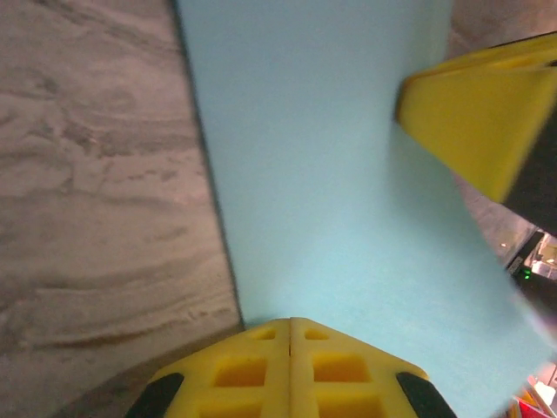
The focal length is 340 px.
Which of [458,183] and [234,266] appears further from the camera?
[458,183]

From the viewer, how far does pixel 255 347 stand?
7.3 cm

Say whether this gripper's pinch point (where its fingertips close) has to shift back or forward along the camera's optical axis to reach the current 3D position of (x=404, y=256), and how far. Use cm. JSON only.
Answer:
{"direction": "forward", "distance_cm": 4.9}

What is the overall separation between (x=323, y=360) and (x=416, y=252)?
3.66 inches

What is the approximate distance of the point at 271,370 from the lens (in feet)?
0.211

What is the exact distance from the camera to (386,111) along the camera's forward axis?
0.105 m

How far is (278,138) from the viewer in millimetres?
79

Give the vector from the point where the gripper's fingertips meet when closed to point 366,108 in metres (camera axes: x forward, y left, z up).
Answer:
(0.005, -0.023, 0.064)

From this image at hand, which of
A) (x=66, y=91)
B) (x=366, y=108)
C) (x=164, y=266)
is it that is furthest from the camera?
(x=366, y=108)

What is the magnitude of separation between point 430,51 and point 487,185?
0.050 m

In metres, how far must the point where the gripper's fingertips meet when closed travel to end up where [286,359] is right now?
0.025

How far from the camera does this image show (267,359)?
6.9cm

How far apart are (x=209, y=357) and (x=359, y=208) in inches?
2.54

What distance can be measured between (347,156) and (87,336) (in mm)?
76

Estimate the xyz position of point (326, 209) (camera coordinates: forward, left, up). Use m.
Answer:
(0.099, -0.013, 0.000)

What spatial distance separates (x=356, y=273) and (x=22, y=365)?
95 mm

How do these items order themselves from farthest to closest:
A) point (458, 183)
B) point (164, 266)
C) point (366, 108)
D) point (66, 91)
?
point (458, 183)
point (366, 108)
point (164, 266)
point (66, 91)

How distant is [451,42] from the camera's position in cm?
11.9

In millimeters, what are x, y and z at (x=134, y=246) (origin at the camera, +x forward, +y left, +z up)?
(64, 28, -7)

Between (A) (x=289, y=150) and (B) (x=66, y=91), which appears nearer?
(B) (x=66, y=91)

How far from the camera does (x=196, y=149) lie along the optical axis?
6.6 cm

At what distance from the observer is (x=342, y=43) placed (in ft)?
0.273

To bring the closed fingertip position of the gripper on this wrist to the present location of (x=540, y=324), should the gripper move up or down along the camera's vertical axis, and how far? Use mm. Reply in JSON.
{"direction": "down", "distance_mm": 82}

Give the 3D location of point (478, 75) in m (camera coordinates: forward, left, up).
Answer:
(0.086, -0.049, 0.034)

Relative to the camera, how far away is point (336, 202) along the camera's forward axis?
0.101 m

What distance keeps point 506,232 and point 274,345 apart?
0.305m

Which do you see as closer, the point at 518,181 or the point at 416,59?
the point at 518,181
